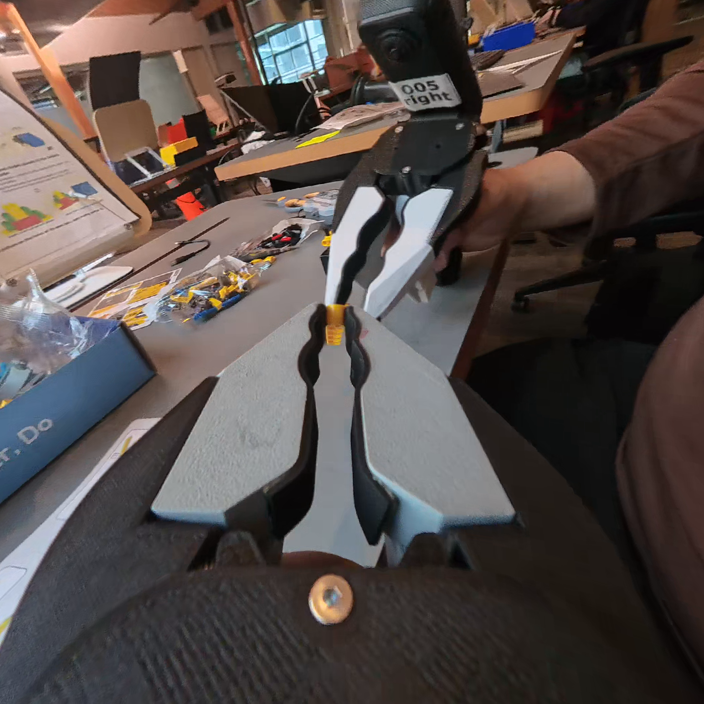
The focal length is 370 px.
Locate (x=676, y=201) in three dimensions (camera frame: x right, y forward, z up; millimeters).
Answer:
(273, 321, 128)

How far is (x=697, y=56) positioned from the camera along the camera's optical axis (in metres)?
3.467

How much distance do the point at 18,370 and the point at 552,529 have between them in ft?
1.143

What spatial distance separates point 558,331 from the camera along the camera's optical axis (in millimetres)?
1259

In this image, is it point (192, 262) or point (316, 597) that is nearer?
point (316, 597)

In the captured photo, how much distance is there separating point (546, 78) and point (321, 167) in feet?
1.465

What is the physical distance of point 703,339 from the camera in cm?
20.0

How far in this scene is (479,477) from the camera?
0.072 m

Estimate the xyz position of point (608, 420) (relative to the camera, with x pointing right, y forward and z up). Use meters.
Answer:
(0.191, 0.285, -0.051)

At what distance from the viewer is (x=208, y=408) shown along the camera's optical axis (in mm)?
85

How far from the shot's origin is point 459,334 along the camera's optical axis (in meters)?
0.268

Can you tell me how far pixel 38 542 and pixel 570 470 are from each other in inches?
13.41

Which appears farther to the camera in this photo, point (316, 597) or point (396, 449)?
point (396, 449)

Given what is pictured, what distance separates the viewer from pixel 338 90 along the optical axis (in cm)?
326.6

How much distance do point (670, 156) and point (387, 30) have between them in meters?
0.253

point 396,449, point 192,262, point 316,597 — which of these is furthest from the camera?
point 192,262

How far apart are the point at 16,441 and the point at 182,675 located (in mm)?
289

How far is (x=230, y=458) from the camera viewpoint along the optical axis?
74 millimetres

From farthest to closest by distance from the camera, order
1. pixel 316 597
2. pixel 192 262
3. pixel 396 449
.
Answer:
pixel 192 262, pixel 396 449, pixel 316 597

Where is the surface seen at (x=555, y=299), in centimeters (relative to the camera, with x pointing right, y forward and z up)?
(75.0, 139.8, 19.7)

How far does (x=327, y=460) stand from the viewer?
0.678 feet

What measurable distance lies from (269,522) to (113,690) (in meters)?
0.031

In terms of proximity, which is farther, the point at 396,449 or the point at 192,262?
the point at 192,262
